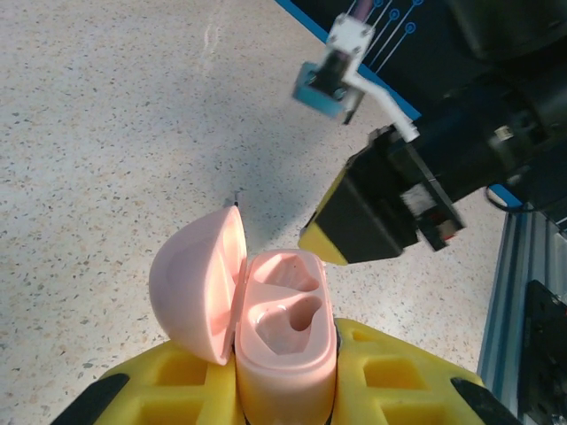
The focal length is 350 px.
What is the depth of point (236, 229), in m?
0.090
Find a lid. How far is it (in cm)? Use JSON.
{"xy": [198, 270], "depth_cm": 6.3}
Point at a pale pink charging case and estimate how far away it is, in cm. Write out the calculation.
Position in the image: (270, 309)
Edges: (179, 230), (333, 392)
Span in the image = sqrt((333 - 179)^2 + (392 - 230)^2) = 224 px
Physical span: about 4.5 cm
Distance from the camera = focal length * physical span / span in the image = 350 * 4.5 / 224 = 7.0 cm
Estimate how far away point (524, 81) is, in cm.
17.2
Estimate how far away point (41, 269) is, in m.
0.220
